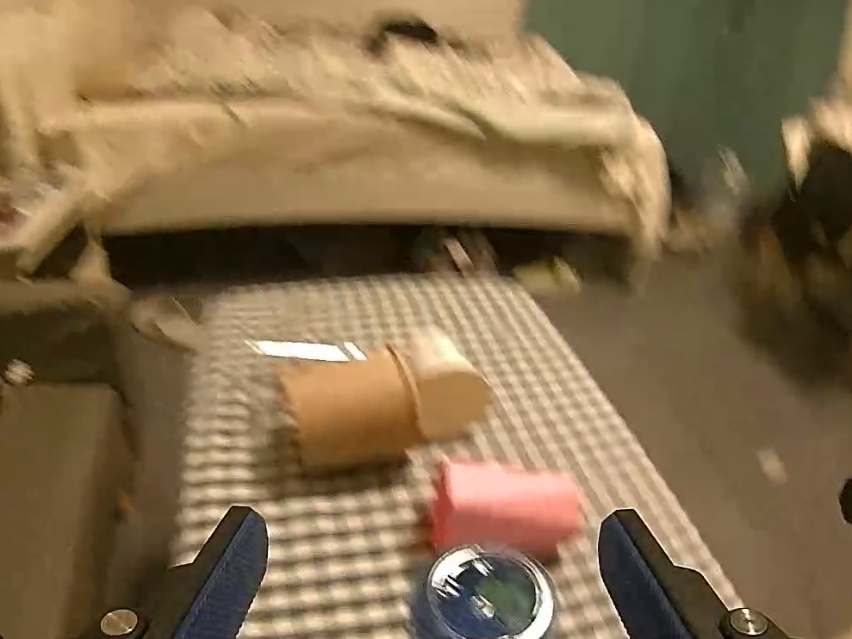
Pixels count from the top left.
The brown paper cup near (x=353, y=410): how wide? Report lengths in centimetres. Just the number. 8.8
